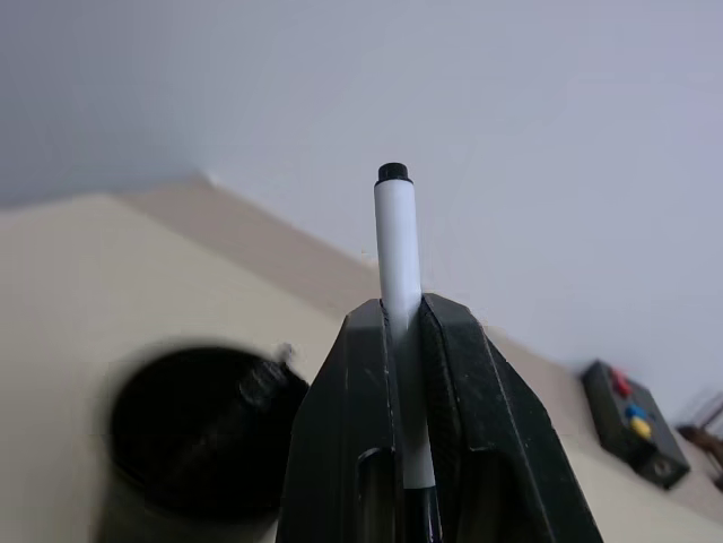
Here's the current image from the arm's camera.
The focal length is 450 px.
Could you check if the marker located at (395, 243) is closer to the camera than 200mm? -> Yes
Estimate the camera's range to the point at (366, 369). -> 69mm
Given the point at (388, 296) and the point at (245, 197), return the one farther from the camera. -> The point at (245, 197)
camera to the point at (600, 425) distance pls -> 539mm
